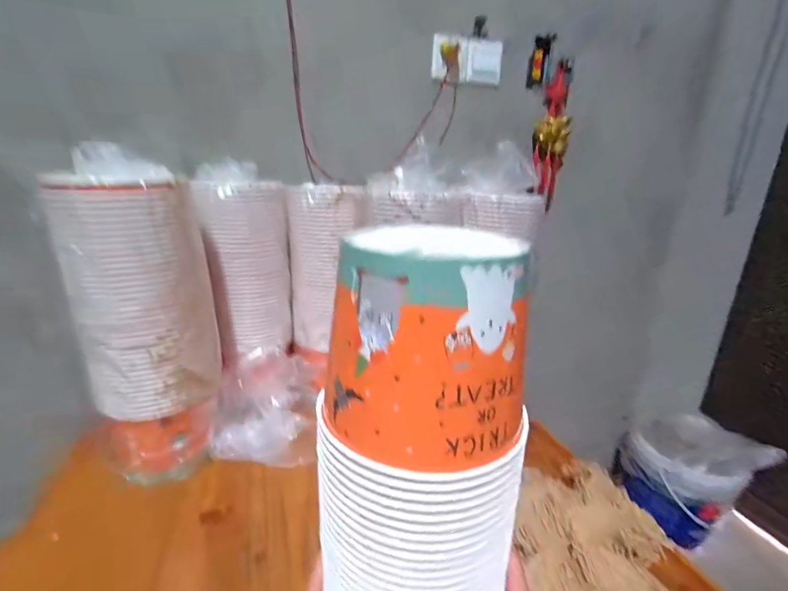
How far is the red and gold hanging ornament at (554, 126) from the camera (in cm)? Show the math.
Edge pixels: (568, 59), (545, 211)
Actual size ~ 39.5 cm
Size in pixels = sqrt((568 - 545)**2 + (211 - 59)**2) = 154 px
Focal length ~ 390 px
Depth = focal length * actual size / size in pixels = 390 * 39.5 / 154 = 100.0 cm
